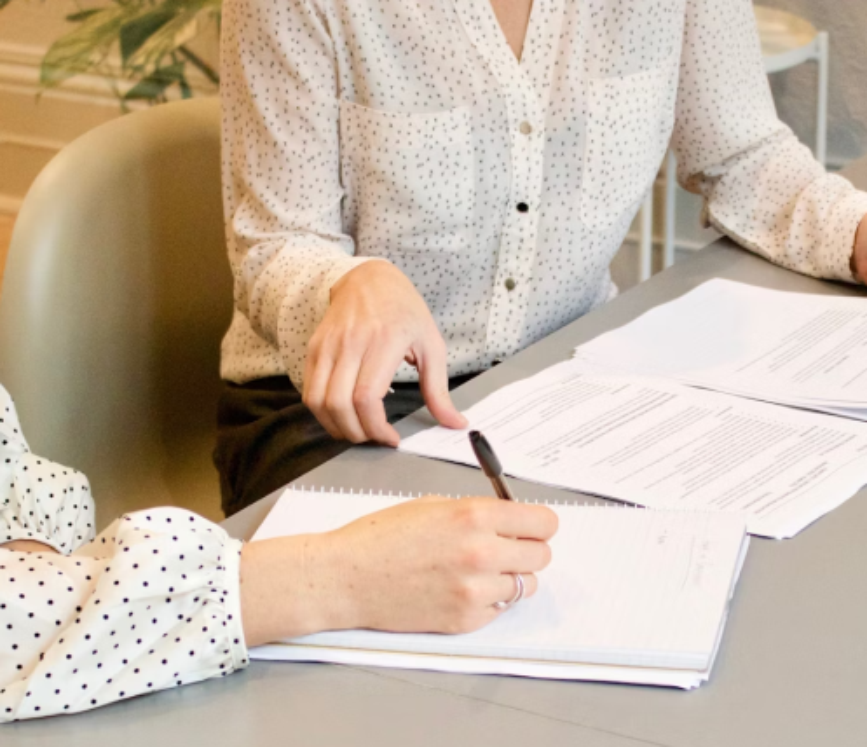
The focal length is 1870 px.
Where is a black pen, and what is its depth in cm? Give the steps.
Position in the image: (491, 465)
Endpoints: (473, 431), (508, 500)
Span in pixels = sqrt((508 - 473)^2 + (500 - 431)^2) = 77 px
Physical span ≈ 3.9 cm
Depth = focal length * physical span / span in pixels = 1870 * 3.9 / 77 = 94.7 cm
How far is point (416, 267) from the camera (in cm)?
138.6
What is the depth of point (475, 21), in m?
1.350
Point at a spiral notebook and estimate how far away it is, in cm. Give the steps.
Position in the image: (576, 604)
Endpoints: (252, 653), (730, 597)
Span in pixels = sqrt((730 - 252)^2 + (653 - 597)^2) = 481 px
Physical span ≈ 23.3 cm
Depth = focal length * physical span / span in pixels = 1870 * 23.3 / 481 = 90.6 cm
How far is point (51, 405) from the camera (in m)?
1.354
